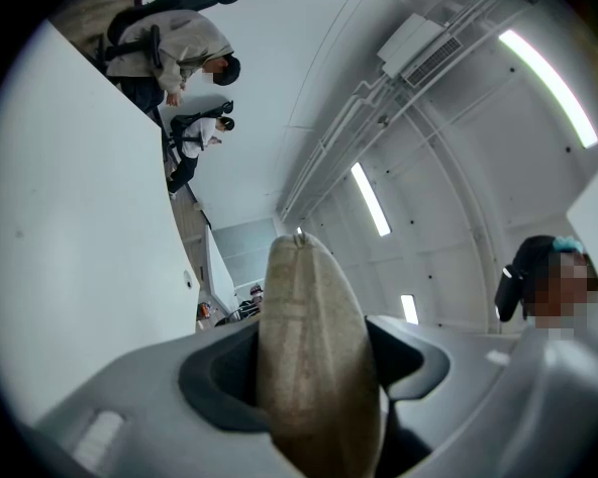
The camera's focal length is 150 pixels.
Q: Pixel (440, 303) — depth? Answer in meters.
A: 1.8 metres
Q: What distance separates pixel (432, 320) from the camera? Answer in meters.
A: 1.9 metres
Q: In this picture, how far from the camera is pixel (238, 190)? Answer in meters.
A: 3.6 metres
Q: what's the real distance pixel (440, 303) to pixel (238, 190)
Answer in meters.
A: 4.8 metres
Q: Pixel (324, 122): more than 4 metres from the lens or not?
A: no
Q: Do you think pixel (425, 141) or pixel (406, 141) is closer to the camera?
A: pixel (425, 141)
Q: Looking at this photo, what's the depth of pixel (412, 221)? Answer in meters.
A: 2.1 metres
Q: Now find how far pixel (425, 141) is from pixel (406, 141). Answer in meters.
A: 0.5 metres
